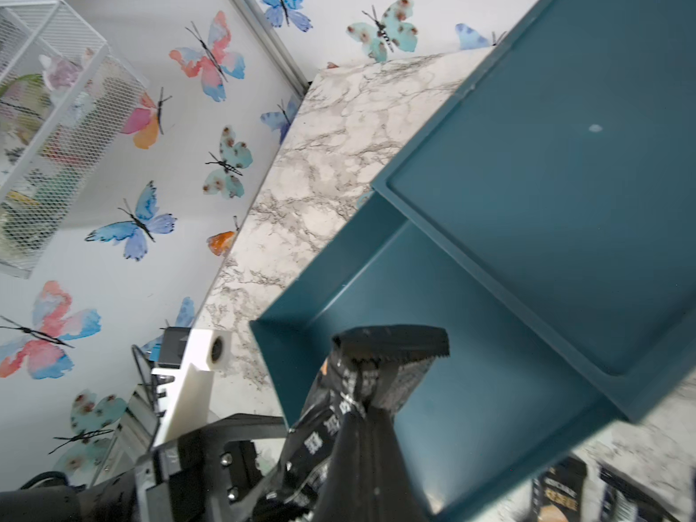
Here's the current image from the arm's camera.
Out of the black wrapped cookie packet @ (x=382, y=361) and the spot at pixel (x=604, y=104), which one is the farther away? spot at pixel (x=604, y=104)
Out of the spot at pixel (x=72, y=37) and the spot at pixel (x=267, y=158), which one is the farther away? spot at pixel (x=267, y=158)
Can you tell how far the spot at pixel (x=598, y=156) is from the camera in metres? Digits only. 0.155
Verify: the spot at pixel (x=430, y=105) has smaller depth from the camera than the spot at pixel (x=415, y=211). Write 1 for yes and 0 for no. 0
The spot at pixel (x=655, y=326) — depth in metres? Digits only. 0.121
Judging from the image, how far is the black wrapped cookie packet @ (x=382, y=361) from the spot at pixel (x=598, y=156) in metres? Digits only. 0.160
